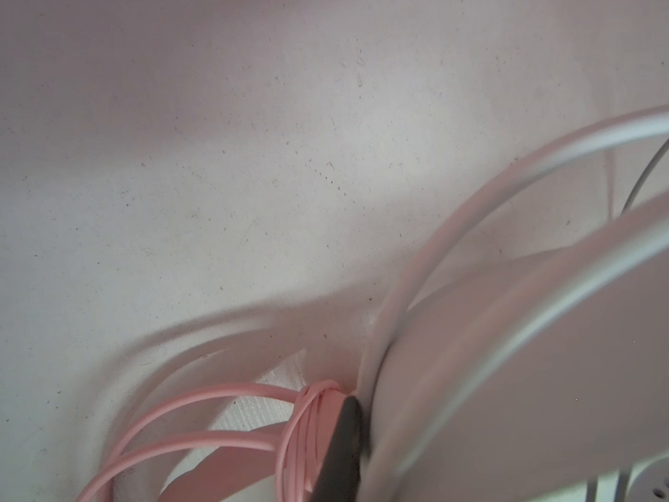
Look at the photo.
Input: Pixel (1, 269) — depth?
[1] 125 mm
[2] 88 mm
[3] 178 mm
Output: 3
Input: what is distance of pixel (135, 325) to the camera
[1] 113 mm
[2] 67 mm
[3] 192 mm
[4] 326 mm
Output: 3
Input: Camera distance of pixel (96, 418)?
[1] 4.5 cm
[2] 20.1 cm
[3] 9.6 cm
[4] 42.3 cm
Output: 2
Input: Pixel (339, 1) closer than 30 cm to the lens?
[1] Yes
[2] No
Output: 1
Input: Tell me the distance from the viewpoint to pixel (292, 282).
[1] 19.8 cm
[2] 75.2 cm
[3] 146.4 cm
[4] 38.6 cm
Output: 1
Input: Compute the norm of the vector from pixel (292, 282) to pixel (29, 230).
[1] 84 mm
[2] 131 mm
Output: 2
